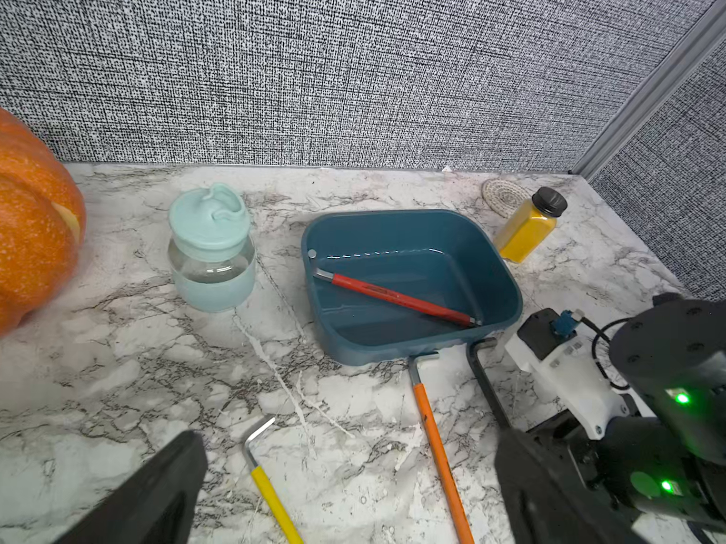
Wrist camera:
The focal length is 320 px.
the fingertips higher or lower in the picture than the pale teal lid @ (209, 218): lower
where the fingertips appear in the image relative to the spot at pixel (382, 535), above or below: above
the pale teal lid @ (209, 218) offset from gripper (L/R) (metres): 0.114 to the left
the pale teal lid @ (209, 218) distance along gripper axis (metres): 0.194
